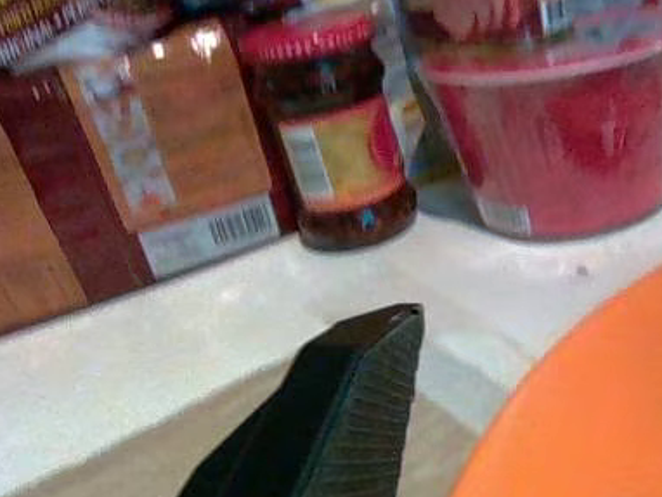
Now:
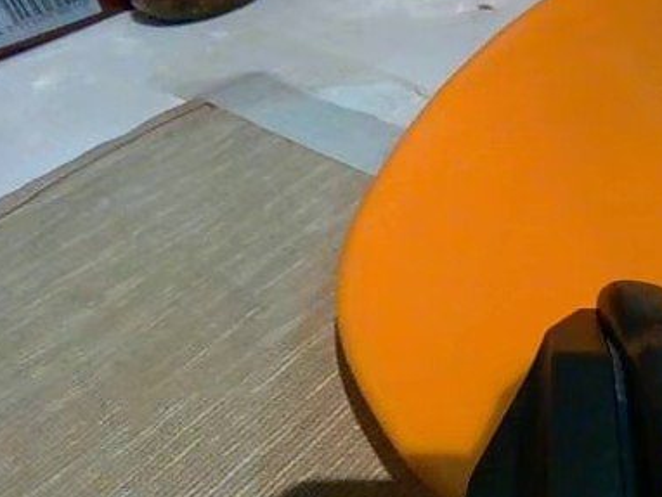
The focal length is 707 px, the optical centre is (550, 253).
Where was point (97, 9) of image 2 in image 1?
[276, 233]
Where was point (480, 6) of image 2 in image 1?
[579, 269]
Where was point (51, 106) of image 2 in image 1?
[231, 320]
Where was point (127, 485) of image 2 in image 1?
out of view
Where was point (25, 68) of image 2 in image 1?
[215, 280]
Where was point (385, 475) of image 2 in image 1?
out of view
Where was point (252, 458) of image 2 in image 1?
out of view
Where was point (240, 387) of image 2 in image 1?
out of view
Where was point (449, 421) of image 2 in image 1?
out of view
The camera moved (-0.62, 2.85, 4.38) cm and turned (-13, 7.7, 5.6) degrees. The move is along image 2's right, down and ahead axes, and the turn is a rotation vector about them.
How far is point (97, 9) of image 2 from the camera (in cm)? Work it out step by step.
Match in image 1: (276, 233)
Lens distortion: small
Corrected for the turn = (276, 233) rotated by (13, -7.7, -5.6) degrees = (140, 97)
Parallax in y = 97 - 9 = 88 px
Pixels from centre = 97 - 253 = -156 px
Depth = (focal length * move down - pixels from centre * move ahead) / parallax = (707 * 2.85 - (-156) * 4.38) / 88 = (2014.95 - (-683.28)) / 88 = 2698.23 / 88 = 30.7 cm
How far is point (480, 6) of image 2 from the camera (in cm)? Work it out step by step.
Match in image 1: (579, 269)
Lens distortion: small
Corrected for the turn = (579, 269) rotated by (13, -7.7, -5.6) degrees = (477, 108)
Parallax in y = 108 - 6 = 102 px
Pixels from centre = 108 - 253 = -145 px
Depth = (focal length * move down - pixels from centre * move ahead) / parallax = (707 * 2.85 - (-145) * 4.38) / 102 = (2014.95 - (-635.1)) / 102 = 2650.05 / 102 = 26.0 cm
